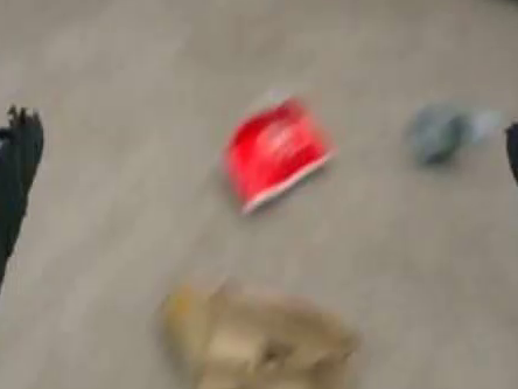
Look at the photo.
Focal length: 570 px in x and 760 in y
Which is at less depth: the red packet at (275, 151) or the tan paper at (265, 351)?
tan paper
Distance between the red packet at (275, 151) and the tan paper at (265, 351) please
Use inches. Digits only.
10.2
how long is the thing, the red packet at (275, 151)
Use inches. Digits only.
5.9
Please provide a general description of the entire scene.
The photograph is a blurred view of a plain, light-coloured surface with a red packet near the centre, a crumpled brown item at the bottom and a small grey-blue object to the right. Dark parts, probably the fingers of a gripper, are visible at the left and right edges.
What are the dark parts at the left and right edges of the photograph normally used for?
Gripping and picking up objects.
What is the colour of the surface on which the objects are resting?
Greyish beige.
